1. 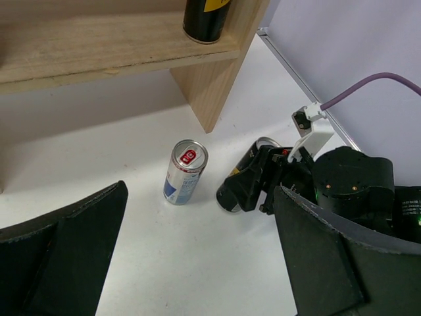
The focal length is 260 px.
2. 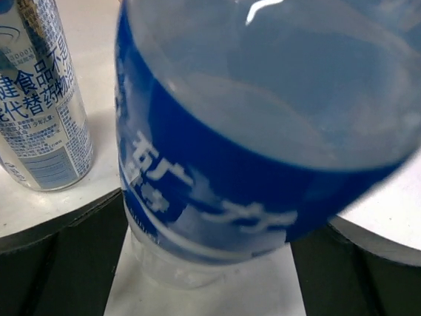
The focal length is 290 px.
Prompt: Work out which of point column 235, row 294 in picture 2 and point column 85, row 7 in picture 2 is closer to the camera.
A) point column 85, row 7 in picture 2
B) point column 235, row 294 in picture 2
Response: B) point column 235, row 294 in picture 2

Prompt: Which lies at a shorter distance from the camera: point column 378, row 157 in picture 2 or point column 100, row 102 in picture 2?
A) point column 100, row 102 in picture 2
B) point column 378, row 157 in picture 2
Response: A) point column 100, row 102 in picture 2

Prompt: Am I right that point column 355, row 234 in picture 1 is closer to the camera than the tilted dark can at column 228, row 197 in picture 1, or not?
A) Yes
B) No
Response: A) Yes

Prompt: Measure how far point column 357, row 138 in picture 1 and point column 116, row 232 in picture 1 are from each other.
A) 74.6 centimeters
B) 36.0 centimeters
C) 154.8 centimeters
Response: A) 74.6 centimeters

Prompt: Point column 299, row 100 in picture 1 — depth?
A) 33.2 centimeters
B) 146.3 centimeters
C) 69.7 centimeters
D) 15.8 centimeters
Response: C) 69.7 centimeters

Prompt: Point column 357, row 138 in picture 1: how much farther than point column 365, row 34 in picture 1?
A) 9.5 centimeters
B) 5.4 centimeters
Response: A) 9.5 centimeters

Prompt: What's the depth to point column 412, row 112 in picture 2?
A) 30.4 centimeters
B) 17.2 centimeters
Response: A) 30.4 centimeters

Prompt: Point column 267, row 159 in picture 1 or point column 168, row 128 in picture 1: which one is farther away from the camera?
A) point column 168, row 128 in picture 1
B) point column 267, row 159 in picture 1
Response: A) point column 168, row 128 in picture 1

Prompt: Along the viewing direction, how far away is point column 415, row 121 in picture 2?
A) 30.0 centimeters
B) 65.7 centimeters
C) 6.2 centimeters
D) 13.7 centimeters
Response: A) 30.0 centimeters

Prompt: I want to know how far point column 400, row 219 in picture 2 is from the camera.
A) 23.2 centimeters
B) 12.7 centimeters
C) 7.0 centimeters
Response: A) 23.2 centimeters

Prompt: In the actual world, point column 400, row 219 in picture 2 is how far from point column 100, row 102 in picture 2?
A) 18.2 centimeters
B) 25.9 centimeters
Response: B) 25.9 centimeters

